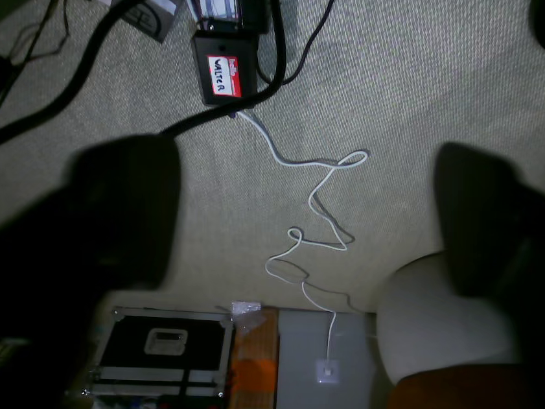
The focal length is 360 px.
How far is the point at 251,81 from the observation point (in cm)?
64.8

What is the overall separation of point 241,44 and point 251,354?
4.490 ft

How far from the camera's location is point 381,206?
97.9cm

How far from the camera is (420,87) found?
695 millimetres

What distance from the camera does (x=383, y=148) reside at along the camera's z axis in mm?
823

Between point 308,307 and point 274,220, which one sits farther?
point 308,307

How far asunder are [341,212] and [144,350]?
3.669 feet

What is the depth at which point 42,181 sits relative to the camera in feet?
3.338

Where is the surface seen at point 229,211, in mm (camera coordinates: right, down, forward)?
(-123, 20, 1058)

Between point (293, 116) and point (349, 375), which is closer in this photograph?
point (293, 116)

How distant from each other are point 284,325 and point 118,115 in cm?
118.6

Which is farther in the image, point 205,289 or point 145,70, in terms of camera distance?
point 205,289

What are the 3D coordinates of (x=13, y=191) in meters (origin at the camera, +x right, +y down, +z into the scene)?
(-0.722, -0.038, 1.058)

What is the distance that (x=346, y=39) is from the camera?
2.095ft

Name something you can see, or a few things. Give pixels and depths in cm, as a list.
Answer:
- labelled black box (226, 72): 63.4 cm

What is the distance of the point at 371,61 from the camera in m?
0.663

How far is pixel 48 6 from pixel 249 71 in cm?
38.0

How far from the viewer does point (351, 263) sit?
47.87 inches
